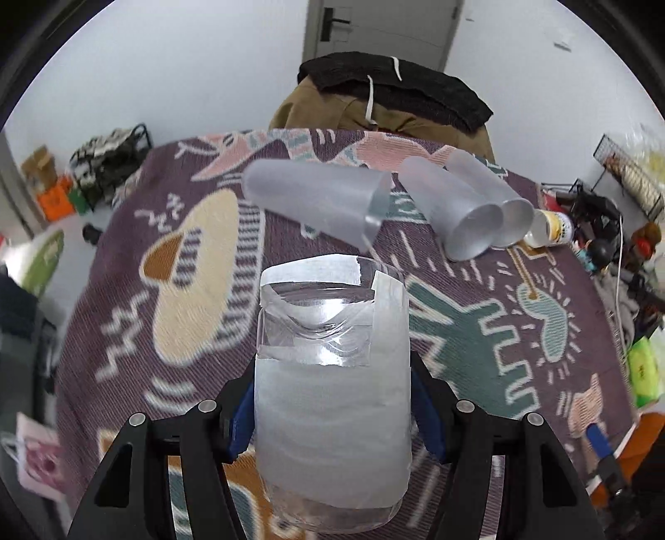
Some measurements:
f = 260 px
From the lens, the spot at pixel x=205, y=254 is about twenty-four centimetres away.
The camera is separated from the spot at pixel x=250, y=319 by twenty-one centimetres.
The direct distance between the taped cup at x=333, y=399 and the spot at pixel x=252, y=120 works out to one hundred seventy-four centimetres.
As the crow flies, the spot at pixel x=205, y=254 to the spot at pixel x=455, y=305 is twenty-seven centimetres.
